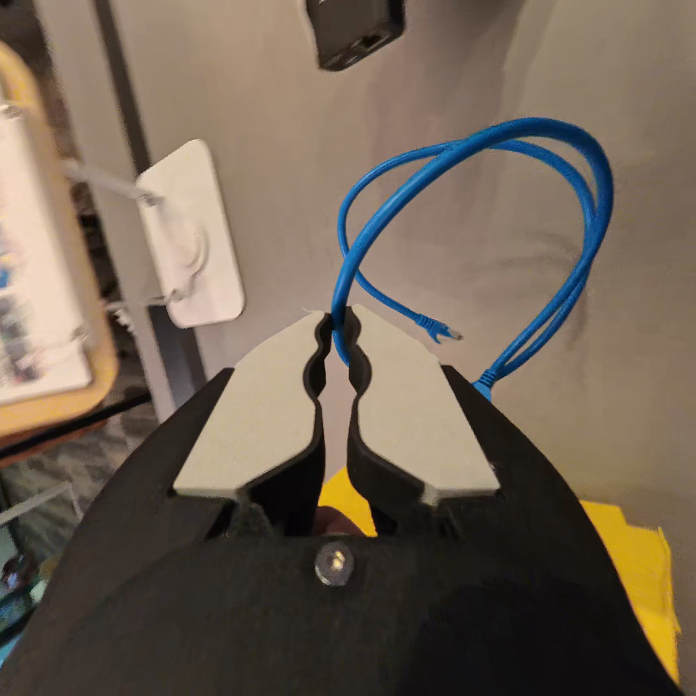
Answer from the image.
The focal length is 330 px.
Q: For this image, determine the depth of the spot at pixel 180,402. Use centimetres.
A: 56.7 cm
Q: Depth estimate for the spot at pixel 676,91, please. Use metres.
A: 0.199 m
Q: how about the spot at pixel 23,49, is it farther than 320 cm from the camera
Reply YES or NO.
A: NO
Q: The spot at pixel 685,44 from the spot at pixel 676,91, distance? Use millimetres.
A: 24 mm
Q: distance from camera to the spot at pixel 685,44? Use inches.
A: 7.6 in
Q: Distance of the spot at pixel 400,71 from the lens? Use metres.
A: 0.266 m
